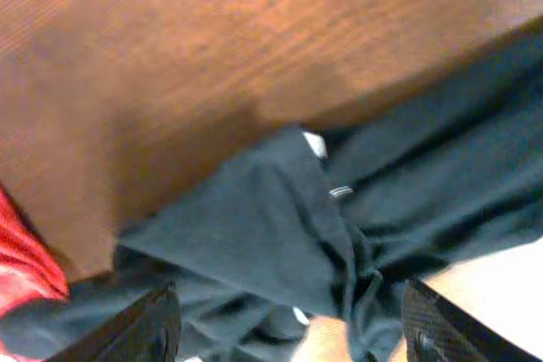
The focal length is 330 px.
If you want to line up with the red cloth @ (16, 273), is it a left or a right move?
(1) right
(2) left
2

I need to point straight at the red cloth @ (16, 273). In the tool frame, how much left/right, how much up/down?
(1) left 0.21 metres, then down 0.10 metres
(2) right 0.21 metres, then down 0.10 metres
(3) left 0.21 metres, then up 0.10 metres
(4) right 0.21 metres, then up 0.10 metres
1

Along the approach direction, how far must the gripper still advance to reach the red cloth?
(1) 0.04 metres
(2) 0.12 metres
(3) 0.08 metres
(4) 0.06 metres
2

